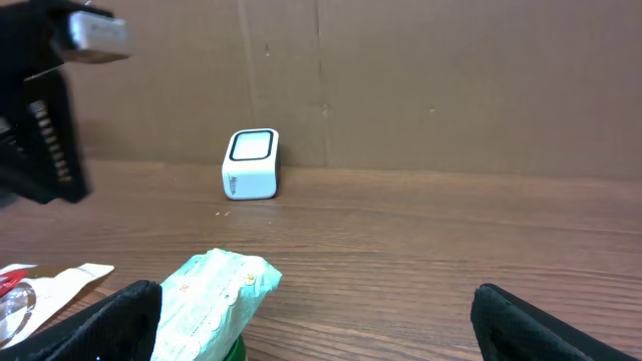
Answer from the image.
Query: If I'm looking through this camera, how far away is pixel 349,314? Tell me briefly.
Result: The z-distance from the camera to pixel 349,314 is 12.6 inches.
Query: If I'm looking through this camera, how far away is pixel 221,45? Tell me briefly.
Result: The z-distance from the camera to pixel 221,45 is 24.2 inches.
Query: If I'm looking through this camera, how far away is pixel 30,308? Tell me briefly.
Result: The z-distance from the camera to pixel 30,308 is 13.2 inches.
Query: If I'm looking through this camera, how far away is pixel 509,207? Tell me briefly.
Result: The z-distance from the camera to pixel 509,207 is 18.8 inches.
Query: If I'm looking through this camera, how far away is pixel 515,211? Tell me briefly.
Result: The z-distance from the camera to pixel 515,211 is 18.4 inches.
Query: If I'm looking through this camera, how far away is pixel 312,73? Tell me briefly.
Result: The z-distance from the camera to pixel 312,73 is 23.2 inches.
